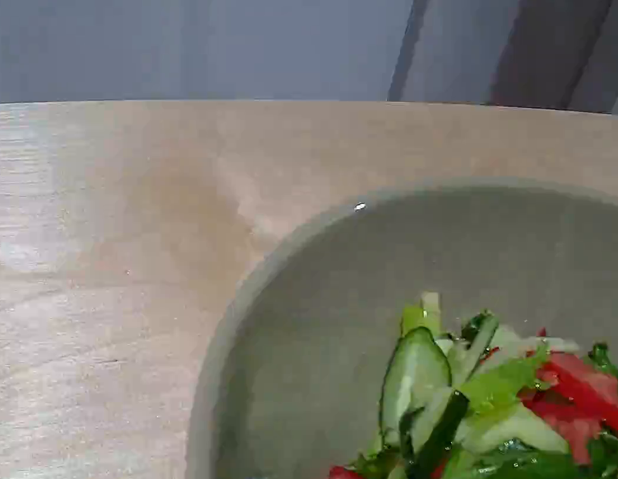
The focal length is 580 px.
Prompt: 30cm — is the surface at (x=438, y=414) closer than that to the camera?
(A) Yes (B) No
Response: (A)

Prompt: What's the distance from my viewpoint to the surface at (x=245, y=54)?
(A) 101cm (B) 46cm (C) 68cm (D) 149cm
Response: (D)

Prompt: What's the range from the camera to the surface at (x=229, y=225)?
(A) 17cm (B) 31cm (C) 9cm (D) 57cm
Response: (B)

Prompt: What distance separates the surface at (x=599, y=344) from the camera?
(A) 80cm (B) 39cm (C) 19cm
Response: (C)

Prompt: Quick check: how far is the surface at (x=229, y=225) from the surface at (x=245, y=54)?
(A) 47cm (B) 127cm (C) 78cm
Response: (B)

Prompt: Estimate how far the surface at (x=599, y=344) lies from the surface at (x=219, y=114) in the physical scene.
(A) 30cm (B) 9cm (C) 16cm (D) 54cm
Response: (A)

